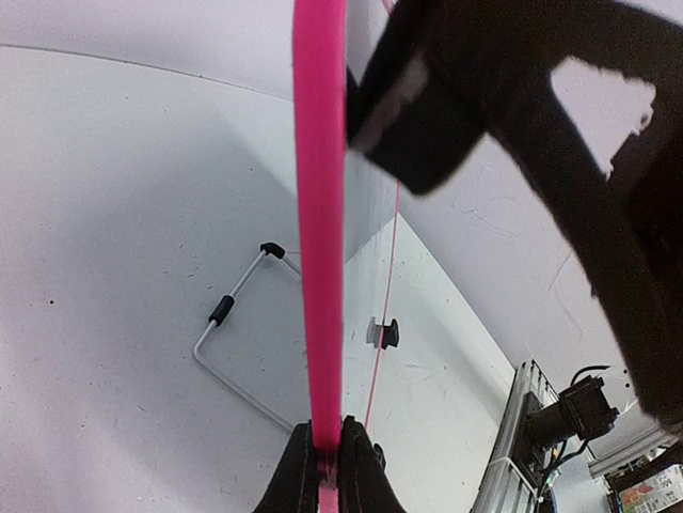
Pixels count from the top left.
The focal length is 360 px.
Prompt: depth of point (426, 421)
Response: 35.1 cm or so.

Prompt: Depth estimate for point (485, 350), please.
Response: 56.1 cm or so.

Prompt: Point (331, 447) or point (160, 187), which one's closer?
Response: Pretty sure it's point (331, 447).

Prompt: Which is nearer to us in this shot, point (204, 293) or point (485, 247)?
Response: Looks like point (204, 293).

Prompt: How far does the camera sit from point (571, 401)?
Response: 39.1 cm from the camera.

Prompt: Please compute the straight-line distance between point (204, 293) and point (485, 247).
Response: They're about 53.6 cm apart.

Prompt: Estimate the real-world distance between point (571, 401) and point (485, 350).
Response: Estimated: 18.6 cm.

